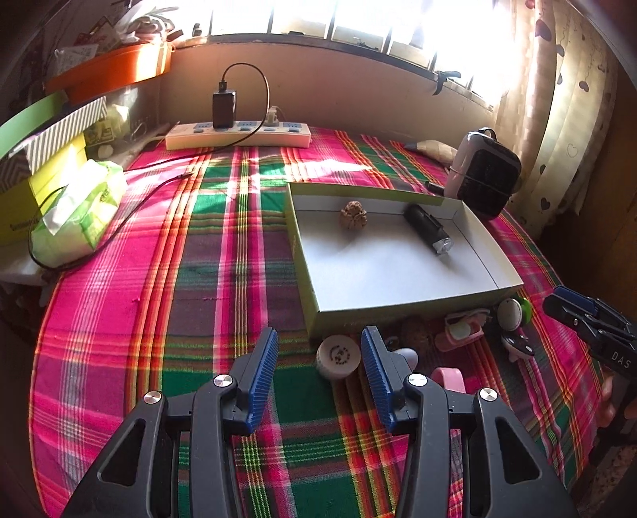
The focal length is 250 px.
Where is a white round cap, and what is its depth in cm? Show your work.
Location: (339, 355)
Opposite edges: (320, 374), (354, 340)
Apparent size = sqrt((354 - 320)**2 + (374 - 340)**2) = 48 px
Real size ~ 3.0 cm
Distance from the camera = focal length * real size / apparent size = 250 * 3.0 / 48 = 15.6 cm
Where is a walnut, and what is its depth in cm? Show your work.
Location: (352, 215)
Opposite edges: (353, 201), (353, 229)
Apparent size = 229 - 201 = 28 px
Real size ~ 2.8 cm
Distance from the camera = focal length * real size / apparent size = 250 * 2.8 / 28 = 25.0 cm
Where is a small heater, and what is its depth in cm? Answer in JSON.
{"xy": [483, 173], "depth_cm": 28.3}
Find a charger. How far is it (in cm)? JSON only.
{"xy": [224, 109], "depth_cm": 32.2}
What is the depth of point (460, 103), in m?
0.49
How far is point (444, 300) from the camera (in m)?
0.17
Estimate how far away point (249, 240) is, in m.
0.22
